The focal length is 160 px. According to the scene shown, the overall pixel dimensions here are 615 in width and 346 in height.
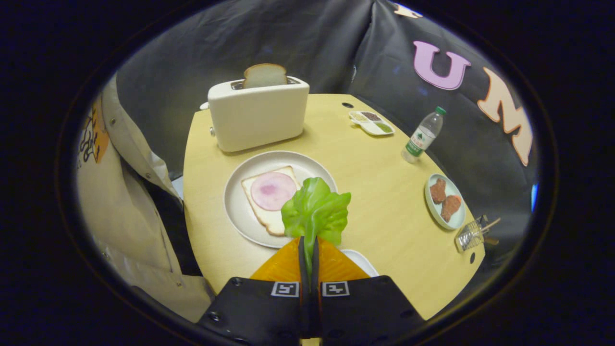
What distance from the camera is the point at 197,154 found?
31.7 cm

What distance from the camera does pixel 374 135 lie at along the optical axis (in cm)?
48.2

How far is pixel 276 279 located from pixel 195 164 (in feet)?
1.174

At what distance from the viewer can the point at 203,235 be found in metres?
0.215

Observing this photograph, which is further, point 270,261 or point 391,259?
point 391,259

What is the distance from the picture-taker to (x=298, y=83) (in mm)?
279

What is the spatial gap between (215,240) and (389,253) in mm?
325

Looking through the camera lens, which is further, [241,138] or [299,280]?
[241,138]

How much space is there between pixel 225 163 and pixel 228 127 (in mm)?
96

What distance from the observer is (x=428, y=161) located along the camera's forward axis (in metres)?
0.468

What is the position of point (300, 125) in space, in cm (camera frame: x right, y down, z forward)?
(-2.9, -15.4, 37.1)

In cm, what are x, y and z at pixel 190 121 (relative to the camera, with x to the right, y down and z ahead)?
(-68.1, -37.2, 62.4)

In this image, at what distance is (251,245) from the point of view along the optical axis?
22.7 cm

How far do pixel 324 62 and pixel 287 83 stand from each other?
1.995 ft

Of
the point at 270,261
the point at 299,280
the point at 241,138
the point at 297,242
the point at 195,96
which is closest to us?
the point at 299,280

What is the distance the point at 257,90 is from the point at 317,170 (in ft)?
0.704

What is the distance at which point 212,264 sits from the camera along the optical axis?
0.612 feet

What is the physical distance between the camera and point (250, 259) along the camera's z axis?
0.692 ft

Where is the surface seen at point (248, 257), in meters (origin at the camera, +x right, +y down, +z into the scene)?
(-0.105, 0.146, 0.212)

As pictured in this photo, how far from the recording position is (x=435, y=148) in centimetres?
53.5

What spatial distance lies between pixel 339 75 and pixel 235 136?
76.4cm

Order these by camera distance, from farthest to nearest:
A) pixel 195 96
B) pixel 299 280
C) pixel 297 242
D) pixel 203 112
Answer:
pixel 195 96, pixel 203 112, pixel 297 242, pixel 299 280

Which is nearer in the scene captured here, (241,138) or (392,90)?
(241,138)
